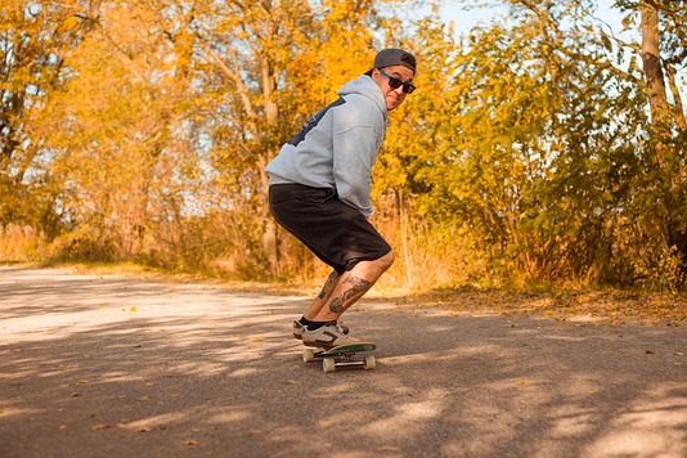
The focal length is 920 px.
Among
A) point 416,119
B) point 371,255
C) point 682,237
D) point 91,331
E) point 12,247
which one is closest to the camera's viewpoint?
point 371,255

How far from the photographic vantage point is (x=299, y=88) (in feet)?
56.0

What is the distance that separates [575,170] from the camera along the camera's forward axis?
10.4 metres

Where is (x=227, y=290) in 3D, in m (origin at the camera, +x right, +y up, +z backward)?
(-1.72, -0.90, -13.59)

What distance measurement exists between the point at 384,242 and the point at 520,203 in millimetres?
5741

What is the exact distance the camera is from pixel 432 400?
189 inches

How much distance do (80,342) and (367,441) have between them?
13.6 feet

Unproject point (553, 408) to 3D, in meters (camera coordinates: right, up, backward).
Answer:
(1.03, -0.88, -4.56)

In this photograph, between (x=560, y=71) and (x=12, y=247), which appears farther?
(x=12, y=247)

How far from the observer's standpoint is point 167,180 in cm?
1843

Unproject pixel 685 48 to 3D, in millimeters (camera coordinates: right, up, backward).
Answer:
(4765, 2522, -12835)

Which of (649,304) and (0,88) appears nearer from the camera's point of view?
(649,304)

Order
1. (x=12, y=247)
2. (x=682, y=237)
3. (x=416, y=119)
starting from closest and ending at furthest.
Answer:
1. (x=682, y=237)
2. (x=416, y=119)
3. (x=12, y=247)

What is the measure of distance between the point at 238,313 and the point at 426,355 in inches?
146

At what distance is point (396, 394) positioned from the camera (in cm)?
501

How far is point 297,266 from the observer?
16.3 meters

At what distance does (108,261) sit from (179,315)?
11.8 meters

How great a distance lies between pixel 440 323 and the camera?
27.2 ft

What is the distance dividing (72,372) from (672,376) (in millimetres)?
3697

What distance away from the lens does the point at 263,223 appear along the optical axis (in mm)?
16660

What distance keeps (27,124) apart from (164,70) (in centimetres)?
999

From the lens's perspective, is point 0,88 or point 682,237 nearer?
point 682,237

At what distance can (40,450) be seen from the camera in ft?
12.8
